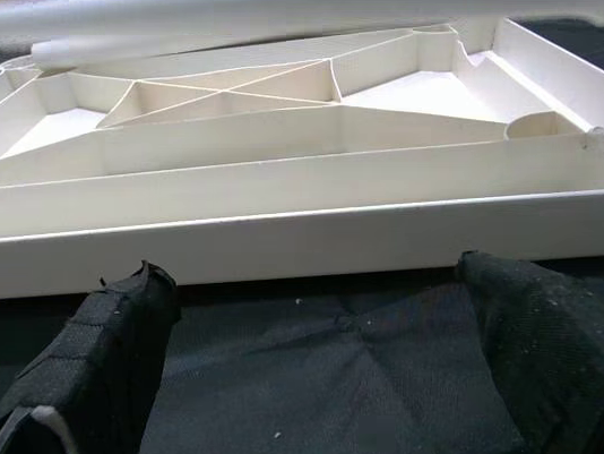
(1) Which of pixel 344,129 and pixel 121,313 is at the front, depth-wise?
Solution: pixel 121,313
(2) What depth does the camera see pixel 335,391 at? I need it in m.
Solution: 0.157m
(3) I want the one farther from the camera, pixel 305,296 or pixel 3,110.
Solution: pixel 3,110
(4) What's the range from the camera to pixel 492,318? I need it in m.
Solution: 0.089m
(5) Please estimate how far pixel 335,391 lies from pixel 492,318. I need it in m.
Solution: 0.083m
(6) Judging from the image, how far is pixel 344,129 from pixel 3,110? I need it in m.
Solution: 0.278m
